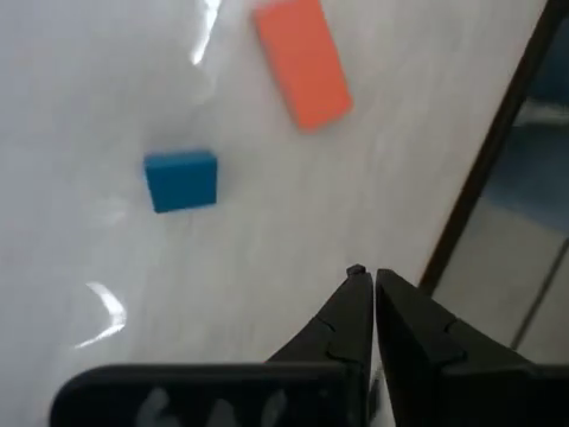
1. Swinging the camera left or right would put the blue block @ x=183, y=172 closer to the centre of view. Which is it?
left
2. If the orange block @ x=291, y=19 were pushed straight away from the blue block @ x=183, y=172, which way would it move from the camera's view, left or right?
right
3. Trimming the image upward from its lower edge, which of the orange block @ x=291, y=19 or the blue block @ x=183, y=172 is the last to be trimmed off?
the orange block
